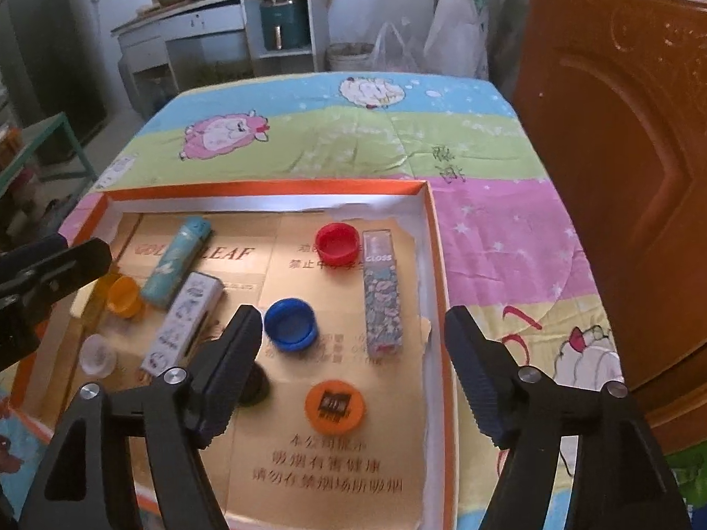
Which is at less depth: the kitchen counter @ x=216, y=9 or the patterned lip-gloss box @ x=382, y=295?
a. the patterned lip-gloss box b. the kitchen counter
a.
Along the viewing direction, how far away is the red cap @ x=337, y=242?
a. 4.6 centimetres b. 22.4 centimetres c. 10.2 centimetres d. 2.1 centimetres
b.
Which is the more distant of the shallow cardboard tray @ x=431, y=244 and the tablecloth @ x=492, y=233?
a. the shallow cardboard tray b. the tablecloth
b.
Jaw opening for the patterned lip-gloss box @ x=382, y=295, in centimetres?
1.9 centimetres.
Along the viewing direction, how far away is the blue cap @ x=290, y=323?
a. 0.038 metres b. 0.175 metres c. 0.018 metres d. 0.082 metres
b.
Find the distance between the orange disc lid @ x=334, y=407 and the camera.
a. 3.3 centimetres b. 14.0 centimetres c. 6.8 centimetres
b.
